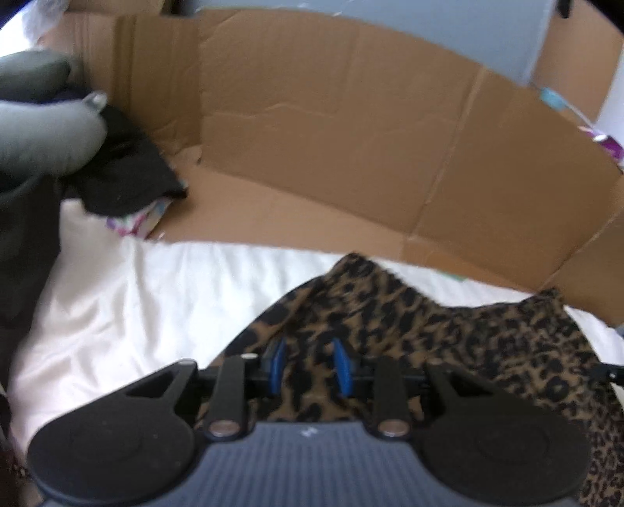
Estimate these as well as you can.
the spot at pixel x=130, y=220 distance from lens	23.5 cm
lens-to-spot at pixel x=428, y=326 distance	20.5 cm
camera proximity the spot at pixel x=143, y=300 vs the spot at pixel x=106, y=156	the spot at pixel x=143, y=300
the spot at pixel x=262, y=385 ↔ the spot at pixel x=381, y=410 distance	3.9 cm
range the spot at pixel x=308, y=66 to the spot at pixel x=130, y=220	22.6 cm
closer to camera (the spot at pixel x=381, y=410 vs the spot at pixel x=308, y=66)	the spot at pixel x=381, y=410
